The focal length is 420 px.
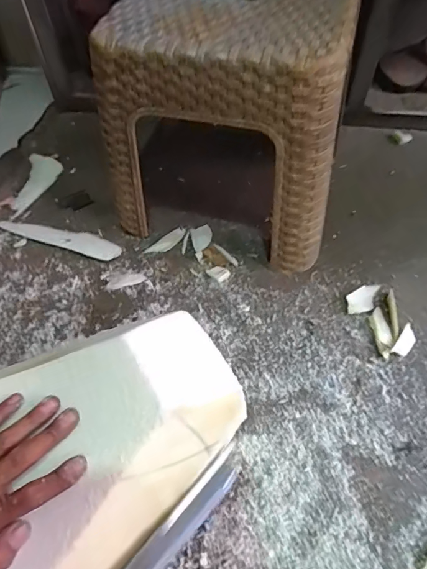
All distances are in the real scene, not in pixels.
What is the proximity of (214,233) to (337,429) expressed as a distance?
325mm

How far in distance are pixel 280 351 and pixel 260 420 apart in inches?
3.74

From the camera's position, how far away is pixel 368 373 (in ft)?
1.75

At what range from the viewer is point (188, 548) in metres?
0.43

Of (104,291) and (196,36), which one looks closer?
(196,36)

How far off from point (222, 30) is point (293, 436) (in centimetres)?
46.2

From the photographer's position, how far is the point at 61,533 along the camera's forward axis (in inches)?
13.39

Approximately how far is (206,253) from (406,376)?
315mm

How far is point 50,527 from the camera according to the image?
1.130ft

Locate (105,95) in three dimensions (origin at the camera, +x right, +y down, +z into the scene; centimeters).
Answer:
(-12.7, -22.3, 48.8)

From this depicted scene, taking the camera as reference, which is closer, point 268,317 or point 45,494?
point 45,494

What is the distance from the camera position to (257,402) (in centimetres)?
51.3

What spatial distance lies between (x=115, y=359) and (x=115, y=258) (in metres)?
0.28

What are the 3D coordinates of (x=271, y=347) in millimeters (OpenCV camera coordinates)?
(75, 82, 555)

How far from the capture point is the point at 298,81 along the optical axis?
1.361 feet

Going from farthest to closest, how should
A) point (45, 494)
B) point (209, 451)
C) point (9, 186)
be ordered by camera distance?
1. point (9, 186)
2. point (209, 451)
3. point (45, 494)

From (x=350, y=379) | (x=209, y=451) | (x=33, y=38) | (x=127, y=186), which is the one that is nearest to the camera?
(x=209, y=451)

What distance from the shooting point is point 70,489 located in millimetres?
349

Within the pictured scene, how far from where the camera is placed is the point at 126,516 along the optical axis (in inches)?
14.05

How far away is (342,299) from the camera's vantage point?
59.3 cm

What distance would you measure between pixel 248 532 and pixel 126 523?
0.14 meters

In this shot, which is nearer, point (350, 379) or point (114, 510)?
point (114, 510)

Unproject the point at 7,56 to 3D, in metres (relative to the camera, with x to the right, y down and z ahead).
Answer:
(-0.468, -0.520, 0.932)
